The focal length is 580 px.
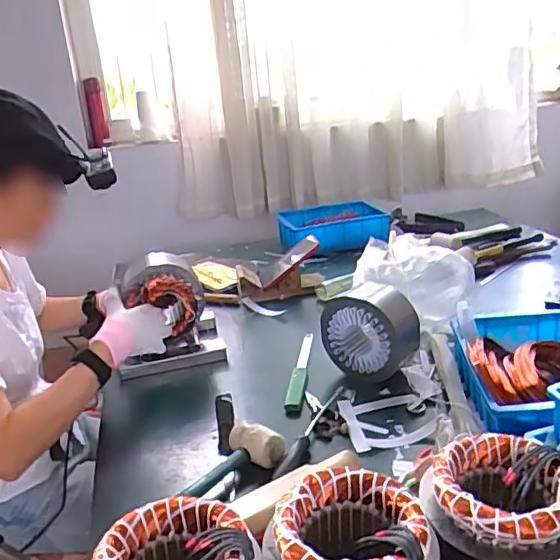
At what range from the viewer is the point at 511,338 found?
3.246 ft

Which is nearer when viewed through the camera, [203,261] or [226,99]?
[203,261]

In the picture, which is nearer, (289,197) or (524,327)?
(524,327)

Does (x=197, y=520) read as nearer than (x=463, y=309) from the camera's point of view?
Yes

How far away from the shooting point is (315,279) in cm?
139.9

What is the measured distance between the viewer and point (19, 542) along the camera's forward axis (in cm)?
97.5

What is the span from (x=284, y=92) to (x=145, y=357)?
1.28 metres

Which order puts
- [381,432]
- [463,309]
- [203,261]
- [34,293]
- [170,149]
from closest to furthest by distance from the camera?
[381,432] → [463,309] → [34,293] → [203,261] → [170,149]

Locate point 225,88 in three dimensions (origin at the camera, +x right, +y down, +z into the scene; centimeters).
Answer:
(-18.6, -65.8, 199.2)

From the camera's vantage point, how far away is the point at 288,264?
143.1cm

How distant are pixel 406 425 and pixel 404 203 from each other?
1.49m

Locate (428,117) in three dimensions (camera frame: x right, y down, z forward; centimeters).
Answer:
(57.0, -62.4, 222.4)

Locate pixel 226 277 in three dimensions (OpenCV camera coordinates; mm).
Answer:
(-133, -6, 1454)

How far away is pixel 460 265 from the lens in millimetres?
1101

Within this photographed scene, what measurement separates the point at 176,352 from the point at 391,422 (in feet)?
1.41

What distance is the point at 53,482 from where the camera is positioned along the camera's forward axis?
1030 mm

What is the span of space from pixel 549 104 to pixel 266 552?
2341 mm

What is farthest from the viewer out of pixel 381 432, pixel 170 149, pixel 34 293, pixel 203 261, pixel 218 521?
pixel 170 149

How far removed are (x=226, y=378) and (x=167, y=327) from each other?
14.2 cm

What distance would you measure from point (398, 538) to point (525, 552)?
0.12 meters

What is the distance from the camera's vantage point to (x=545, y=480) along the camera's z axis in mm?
552

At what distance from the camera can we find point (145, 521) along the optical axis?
1.760 ft

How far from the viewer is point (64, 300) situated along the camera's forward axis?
4.177 feet
